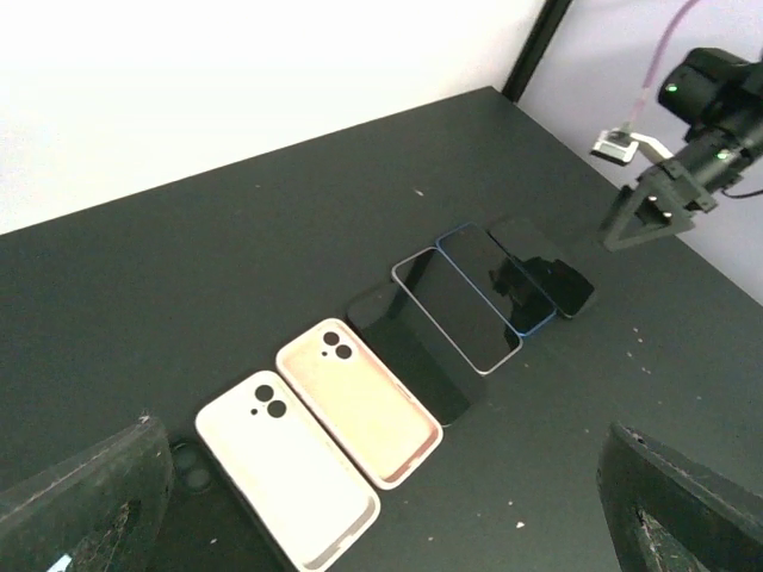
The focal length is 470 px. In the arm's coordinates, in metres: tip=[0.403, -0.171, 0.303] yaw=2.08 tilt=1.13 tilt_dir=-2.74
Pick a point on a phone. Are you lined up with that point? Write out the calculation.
Phone: pixel (383, 426)
Spot straight below the gripper: below the image
Offset right in the image ≈ 0.062 m
Offset up in the image ≈ 0.123 m
Image right, in the arm's axes = (cos(yaw), sin(yaw)) = (cos(2.08), sin(2.08)) = (-0.487, 0.873)
Image up, in the arm's axes = (-sin(yaw), cos(yaw)) = (-0.873, -0.487)
Move = offset right * image right + offset up * image up = 0.062 * (-0.487, 0.873) + 0.123 * (-0.873, -0.487) = (-0.138, -0.006) m
New position = tip + move = (0.403, -0.171) + (-0.138, -0.006) = (0.265, -0.177) m
Length of the move = sqrt((-0.138)^2 + (-0.006)^2) = 0.138 m
Lined up (within 0.02 m)? 0.138 >= 0.02, so no
